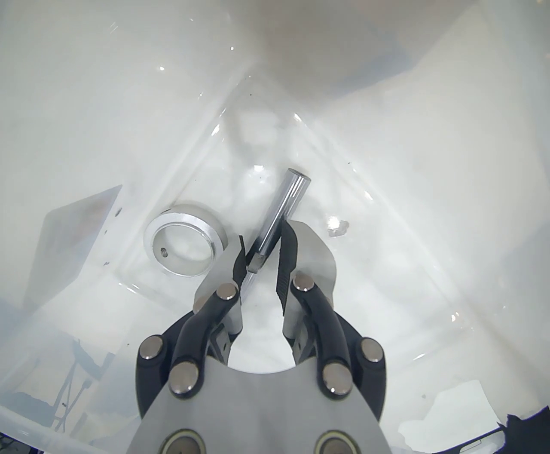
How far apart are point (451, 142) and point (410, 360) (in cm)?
21.8

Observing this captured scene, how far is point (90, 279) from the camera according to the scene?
16.4 centimetres

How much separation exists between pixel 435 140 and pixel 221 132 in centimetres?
12.6

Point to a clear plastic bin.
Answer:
[386, 150]

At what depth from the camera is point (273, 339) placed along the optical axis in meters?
0.199

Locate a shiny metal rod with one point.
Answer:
(283, 203)

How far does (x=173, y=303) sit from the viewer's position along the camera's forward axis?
17.7 centimetres

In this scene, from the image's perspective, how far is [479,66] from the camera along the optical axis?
97 millimetres

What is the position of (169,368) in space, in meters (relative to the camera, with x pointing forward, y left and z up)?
(0.065, 0.033, -0.048)

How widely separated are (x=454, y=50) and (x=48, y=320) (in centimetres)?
37.1

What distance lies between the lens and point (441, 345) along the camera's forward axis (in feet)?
0.652

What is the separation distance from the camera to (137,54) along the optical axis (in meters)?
0.097

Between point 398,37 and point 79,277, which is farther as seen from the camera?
point 79,277

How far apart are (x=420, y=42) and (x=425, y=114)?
3.6cm

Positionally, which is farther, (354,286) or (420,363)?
(420,363)

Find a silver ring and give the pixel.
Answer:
[184,243]

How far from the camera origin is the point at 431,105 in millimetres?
107

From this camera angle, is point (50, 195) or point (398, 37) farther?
point (50, 195)

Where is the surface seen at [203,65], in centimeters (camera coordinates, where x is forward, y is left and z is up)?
(10.1, 3.4, 8.0)

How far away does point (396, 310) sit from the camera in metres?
0.180
